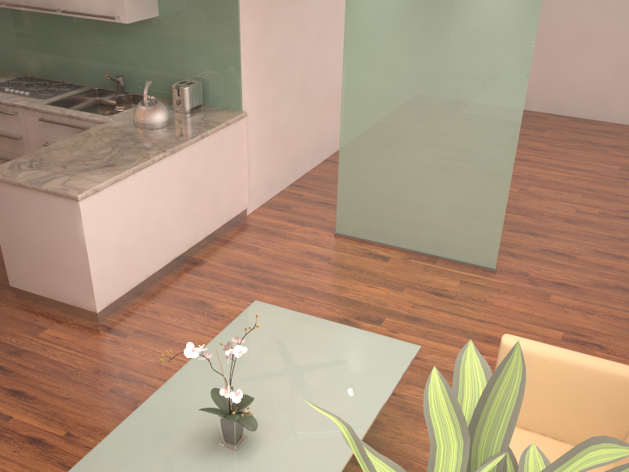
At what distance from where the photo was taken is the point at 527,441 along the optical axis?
3.08 metres

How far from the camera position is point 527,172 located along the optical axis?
286 inches

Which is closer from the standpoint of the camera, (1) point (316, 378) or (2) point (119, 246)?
(1) point (316, 378)

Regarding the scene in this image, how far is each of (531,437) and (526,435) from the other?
0.02m

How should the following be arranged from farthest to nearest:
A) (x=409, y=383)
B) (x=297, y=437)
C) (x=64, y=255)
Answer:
(x=64, y=255) → (x=409, y=383) → (x=297, y=437)

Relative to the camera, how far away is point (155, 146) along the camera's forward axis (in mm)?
4993

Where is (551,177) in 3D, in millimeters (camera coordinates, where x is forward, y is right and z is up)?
(7183, 2344, 575)

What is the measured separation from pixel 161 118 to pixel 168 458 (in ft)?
10.3

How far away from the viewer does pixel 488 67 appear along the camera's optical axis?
4837mm

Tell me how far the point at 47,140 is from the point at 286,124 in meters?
2.01

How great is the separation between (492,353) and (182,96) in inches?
119

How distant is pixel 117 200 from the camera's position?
4.53 m

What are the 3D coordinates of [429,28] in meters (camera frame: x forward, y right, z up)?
(4.92, 0.76, 1.36)

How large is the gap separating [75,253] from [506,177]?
2.92 meters

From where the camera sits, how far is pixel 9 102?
5834 millimetres

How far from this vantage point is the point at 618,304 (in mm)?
4984

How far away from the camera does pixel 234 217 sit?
235 inches

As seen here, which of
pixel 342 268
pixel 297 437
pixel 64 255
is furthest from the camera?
pixel 342 268

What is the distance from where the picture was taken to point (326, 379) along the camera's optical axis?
322cm

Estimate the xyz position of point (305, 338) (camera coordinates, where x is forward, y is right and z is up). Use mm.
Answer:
(3523, -46, -505)

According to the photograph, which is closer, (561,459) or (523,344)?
(561,459)

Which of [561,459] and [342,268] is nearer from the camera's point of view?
[561,459]

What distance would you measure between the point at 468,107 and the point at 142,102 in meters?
2.31
